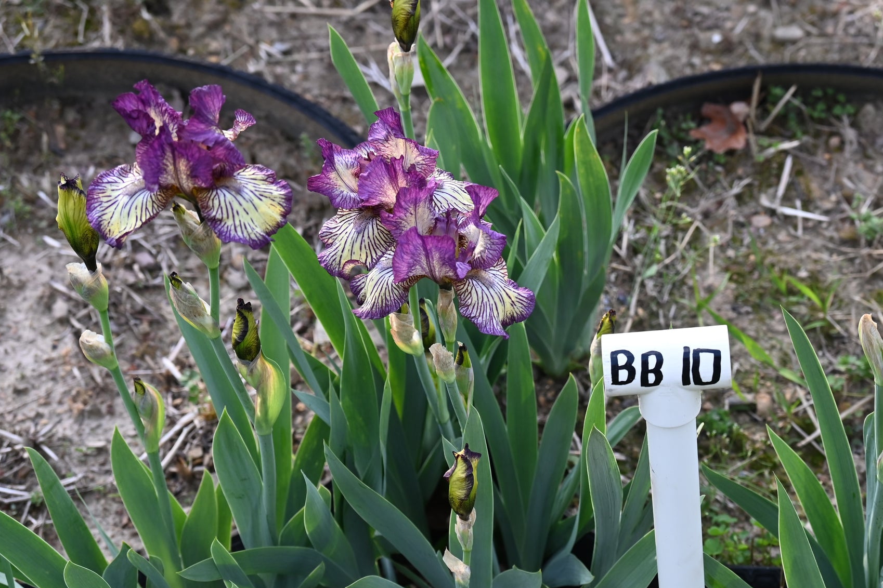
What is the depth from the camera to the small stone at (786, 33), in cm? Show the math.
Opposite edges: (771, 36), (804, 32)
True size across the view ~ 10.9 cm
Apparent size = sqrt((804 - 771)**2 + (36 - 32)**2) = 33 px
Focal length ~ 850 px
Depth = focal length * true size / apparent size = 850 * 10.9 / 33 = 280.8 cm
